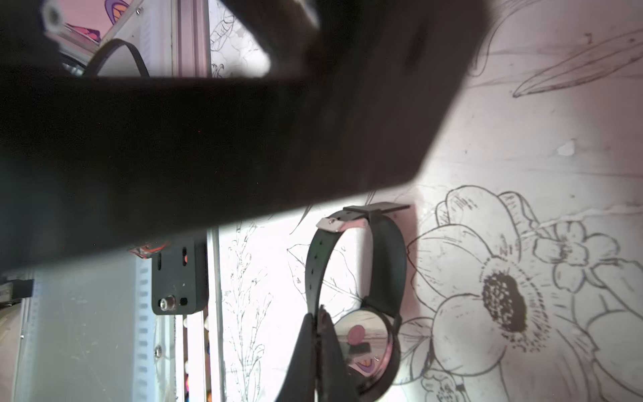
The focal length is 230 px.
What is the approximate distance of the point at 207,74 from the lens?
231 millimetres

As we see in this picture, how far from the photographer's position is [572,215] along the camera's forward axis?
0.092m

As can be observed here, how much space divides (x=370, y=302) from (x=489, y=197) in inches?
3.00

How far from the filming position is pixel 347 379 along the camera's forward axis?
0.206 ft

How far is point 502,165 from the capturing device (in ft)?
0.344

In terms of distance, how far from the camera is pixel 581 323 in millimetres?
88

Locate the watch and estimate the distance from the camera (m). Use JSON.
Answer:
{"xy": [385, 257], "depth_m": 0.121}

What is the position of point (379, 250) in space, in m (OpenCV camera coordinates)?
(0.035, 0.027, 0.125)

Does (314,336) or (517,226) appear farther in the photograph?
(517,226)

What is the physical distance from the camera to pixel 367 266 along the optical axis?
130 mm

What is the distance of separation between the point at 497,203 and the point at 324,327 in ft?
0.307

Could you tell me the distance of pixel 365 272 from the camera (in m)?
0.130

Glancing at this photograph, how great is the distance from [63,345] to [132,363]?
0.195 metres

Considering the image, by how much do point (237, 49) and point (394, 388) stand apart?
0.266 meters

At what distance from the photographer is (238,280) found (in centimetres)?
17.8

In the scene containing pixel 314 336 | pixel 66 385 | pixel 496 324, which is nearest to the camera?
pixel 314 336

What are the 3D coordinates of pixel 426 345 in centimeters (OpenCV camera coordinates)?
(5.5, 6.9, 11.2)

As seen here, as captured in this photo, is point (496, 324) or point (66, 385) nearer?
point (496, 324)
